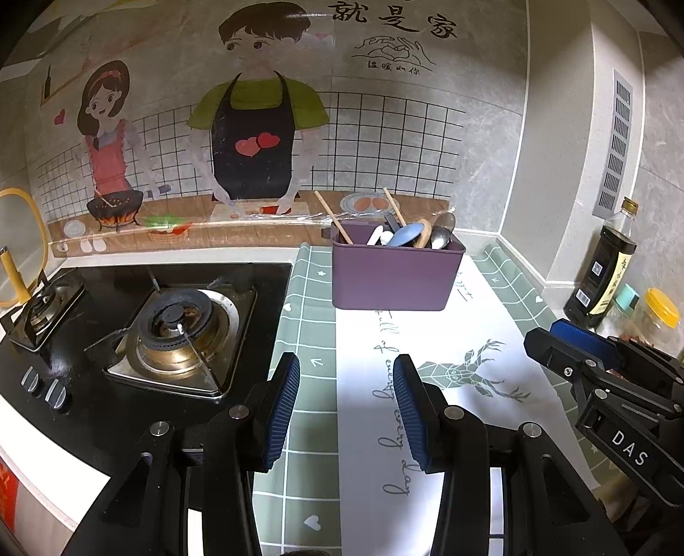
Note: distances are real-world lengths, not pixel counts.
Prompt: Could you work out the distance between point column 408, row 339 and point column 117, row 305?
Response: about 50.3 centimetres

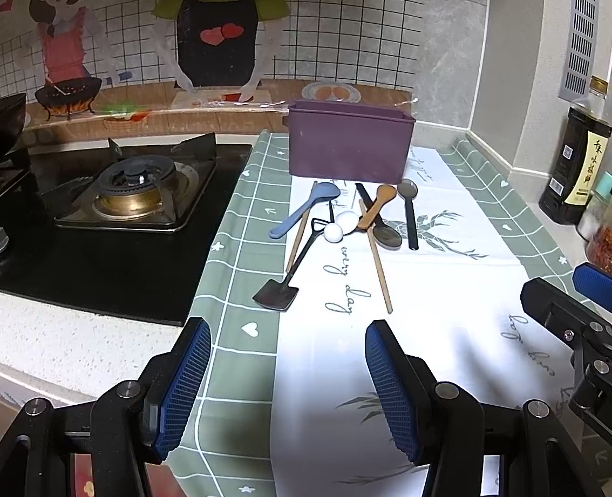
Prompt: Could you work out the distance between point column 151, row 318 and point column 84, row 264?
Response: about 12.6 centimetres

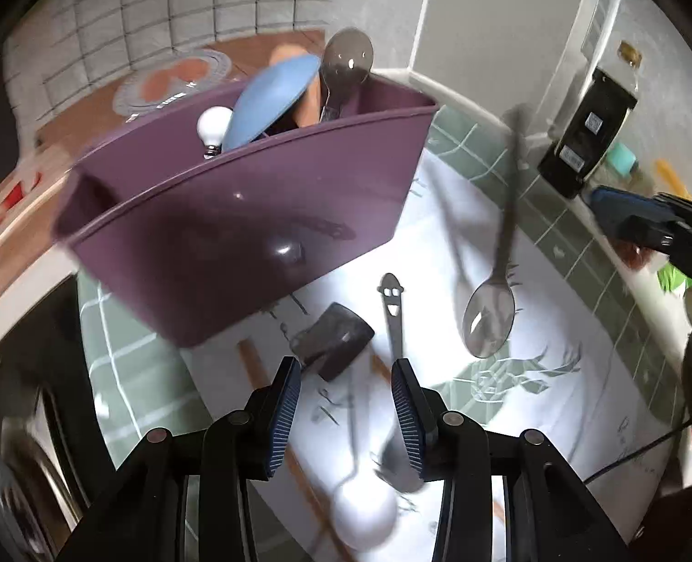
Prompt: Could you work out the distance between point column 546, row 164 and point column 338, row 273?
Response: about 35.1 centimetres

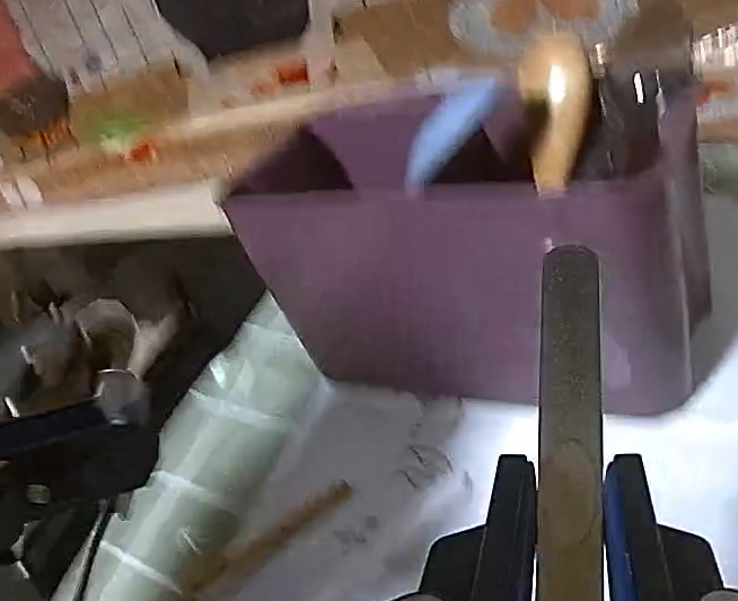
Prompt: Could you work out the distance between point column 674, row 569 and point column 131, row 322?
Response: about 43.5 centimetres

